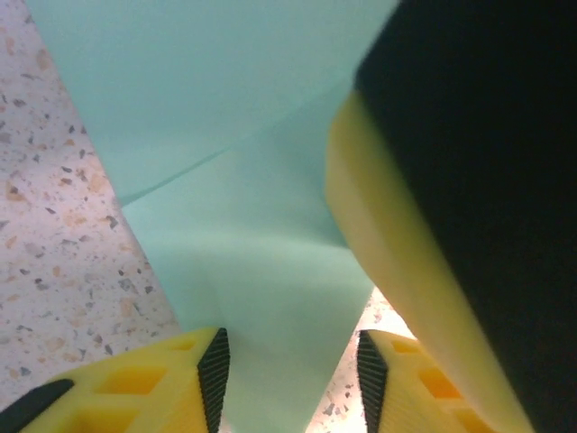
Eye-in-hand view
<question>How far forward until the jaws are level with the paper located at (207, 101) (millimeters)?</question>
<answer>39 millimetres.</answer>
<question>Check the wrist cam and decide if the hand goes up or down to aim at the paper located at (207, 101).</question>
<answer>Up.</answer>
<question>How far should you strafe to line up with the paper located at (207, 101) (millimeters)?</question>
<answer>Left: 26 millimetres.</answer>
